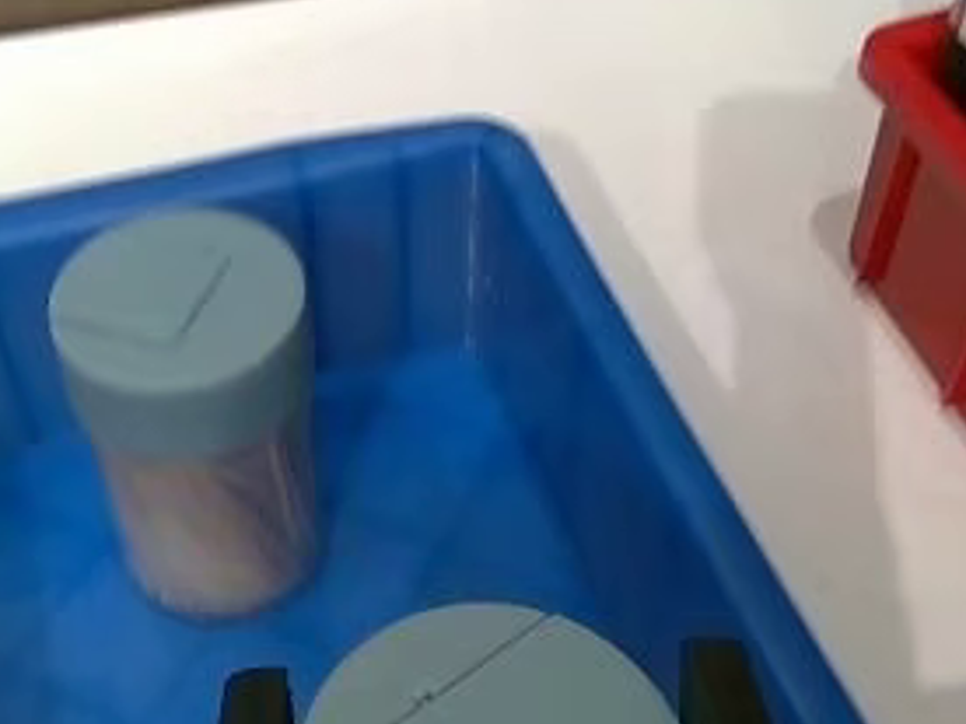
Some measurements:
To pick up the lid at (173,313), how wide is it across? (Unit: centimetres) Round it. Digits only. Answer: 5
